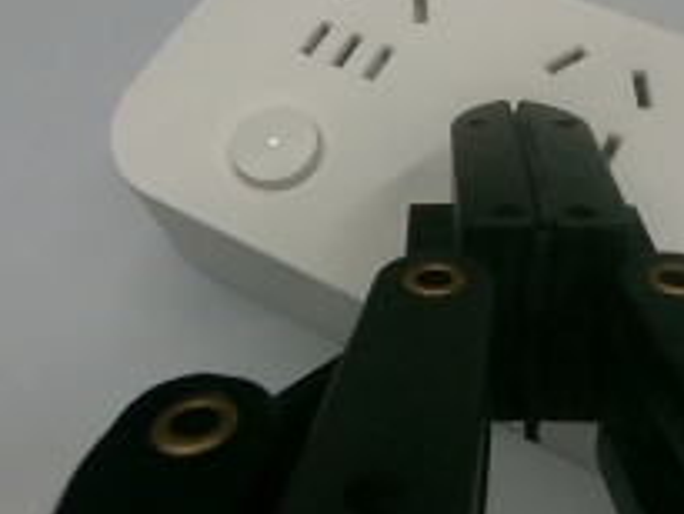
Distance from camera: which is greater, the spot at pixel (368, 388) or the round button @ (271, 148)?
The round button @ (271, 148) is the farther one.
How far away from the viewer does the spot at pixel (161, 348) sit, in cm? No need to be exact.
The camera is 15 cm from the spot at pixel (161, 348).
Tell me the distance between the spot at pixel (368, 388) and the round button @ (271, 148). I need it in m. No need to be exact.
I get 0.06 m.
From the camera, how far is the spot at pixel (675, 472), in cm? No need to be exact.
7 cm.
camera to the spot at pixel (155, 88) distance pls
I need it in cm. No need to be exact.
13 cm from the camera.
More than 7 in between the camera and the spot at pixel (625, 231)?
Nope.
